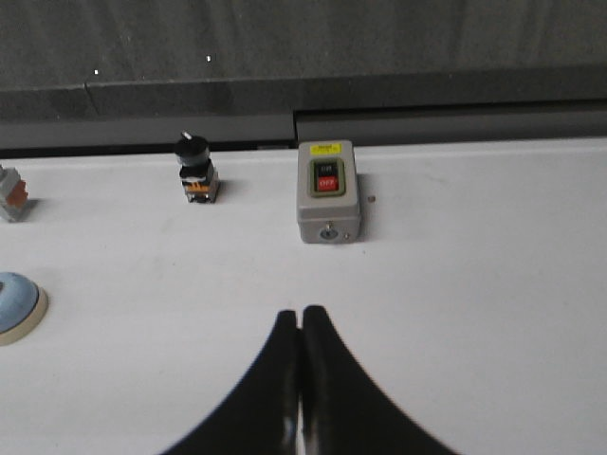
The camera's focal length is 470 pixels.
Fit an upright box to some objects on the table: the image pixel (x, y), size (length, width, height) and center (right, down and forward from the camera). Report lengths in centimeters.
- gray switch box: [328, 211]; [9.5, 5.6, 5.2]; [2.4, -3.4, 46.1] cm

